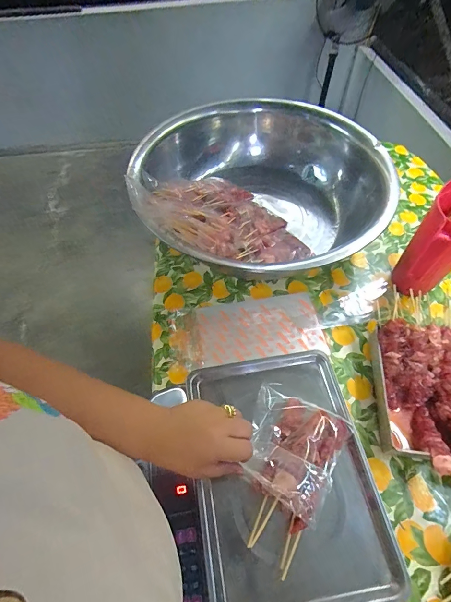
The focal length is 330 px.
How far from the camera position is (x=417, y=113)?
1425 mm

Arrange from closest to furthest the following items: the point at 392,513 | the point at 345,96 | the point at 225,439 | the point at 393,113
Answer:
the point at 225,439 < the point at 392,513 < the point at 393,113 < the point at 345,96

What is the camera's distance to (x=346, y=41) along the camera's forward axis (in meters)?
1.807

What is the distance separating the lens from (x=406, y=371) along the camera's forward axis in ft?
1.988

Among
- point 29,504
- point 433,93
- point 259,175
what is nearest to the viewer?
point 29,504

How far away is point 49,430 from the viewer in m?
0.230

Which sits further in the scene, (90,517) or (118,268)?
(118,268)

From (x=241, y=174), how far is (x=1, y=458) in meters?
0.950

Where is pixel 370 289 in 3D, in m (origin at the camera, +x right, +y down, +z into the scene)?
(0.331, -0.027, 0.764)

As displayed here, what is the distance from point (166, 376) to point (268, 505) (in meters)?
0.302

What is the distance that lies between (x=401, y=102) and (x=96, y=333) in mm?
1793

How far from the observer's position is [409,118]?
4.779 ft

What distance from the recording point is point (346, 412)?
1.626 feet

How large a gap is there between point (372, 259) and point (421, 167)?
0.426 meters

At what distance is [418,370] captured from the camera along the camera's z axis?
1.973 feet

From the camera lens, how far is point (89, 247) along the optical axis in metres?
1.824

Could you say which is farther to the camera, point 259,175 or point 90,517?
point 259,175

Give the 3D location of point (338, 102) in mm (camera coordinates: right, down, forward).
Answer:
(712, -1244, 2091)

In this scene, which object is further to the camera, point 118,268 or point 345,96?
point 345,96

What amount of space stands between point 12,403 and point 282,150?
35.18 inches

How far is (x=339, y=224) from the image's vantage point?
2.715ft

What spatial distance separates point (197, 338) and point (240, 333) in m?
0.089

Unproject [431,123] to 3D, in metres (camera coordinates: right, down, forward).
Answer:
(0.880, -0.757, 1.423)
